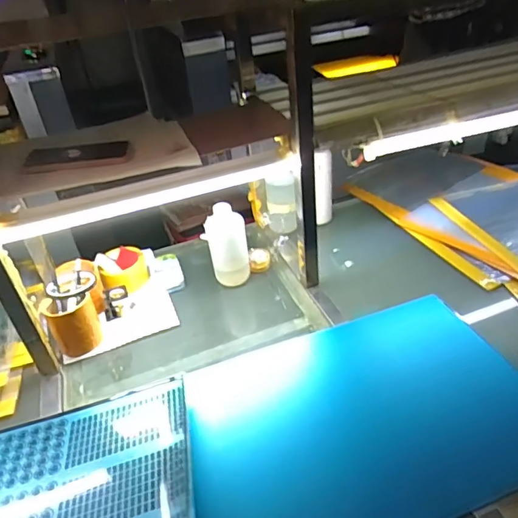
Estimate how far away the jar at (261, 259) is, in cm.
100.2
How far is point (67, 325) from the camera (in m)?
0.804
